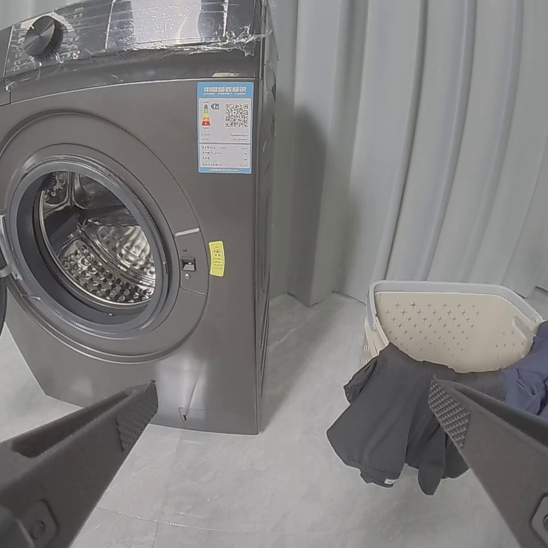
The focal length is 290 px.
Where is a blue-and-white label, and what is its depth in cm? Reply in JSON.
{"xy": [227, 126], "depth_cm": 33.6}
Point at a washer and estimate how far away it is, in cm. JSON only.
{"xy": [119, 261], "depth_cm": 71.0}
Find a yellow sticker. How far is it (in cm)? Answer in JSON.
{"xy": [217, 257], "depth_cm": 40.6}
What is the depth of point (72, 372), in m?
0.535
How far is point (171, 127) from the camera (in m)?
0.335
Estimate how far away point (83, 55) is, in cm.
28.4
